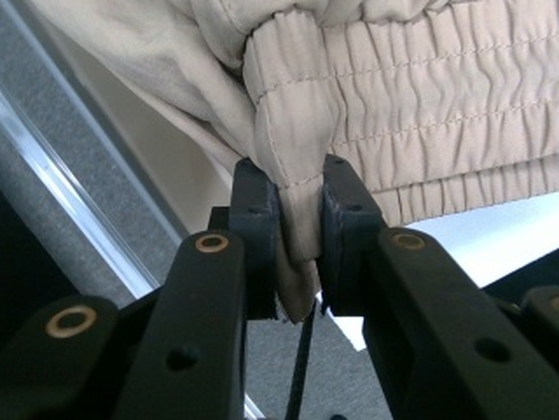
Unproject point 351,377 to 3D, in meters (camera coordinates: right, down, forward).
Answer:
(0.206, 0.475, 1.083)

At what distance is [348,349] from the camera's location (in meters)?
1.06

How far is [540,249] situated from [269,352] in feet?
3.07

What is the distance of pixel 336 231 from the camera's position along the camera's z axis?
0.09 meters

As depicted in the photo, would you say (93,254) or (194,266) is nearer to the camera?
(194,266)

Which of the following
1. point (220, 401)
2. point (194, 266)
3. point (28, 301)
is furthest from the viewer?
point (28, 301)

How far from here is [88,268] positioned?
102.9 centimetres

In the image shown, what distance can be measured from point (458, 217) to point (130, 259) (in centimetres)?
92.9

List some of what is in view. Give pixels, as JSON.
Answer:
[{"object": "elastic waistband", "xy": [458, 105]}]

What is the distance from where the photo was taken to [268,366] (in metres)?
1.10

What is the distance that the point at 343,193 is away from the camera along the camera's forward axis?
9.1 cm

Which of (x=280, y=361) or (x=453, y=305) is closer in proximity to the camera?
(x=453, y=305)

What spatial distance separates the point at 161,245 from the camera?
1002 mm

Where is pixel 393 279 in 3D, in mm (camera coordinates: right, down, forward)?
(21, 13, 71)

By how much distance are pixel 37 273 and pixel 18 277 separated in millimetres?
61

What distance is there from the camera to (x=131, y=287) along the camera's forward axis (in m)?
1.04

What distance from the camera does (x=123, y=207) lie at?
3.208 feet

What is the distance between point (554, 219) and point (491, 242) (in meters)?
0.04
